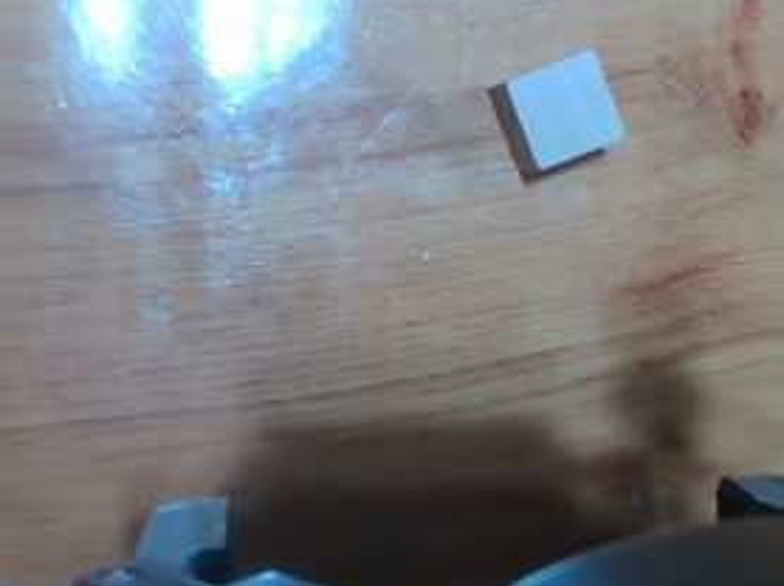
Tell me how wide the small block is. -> 2.9 cm
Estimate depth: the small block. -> 39.9 cm
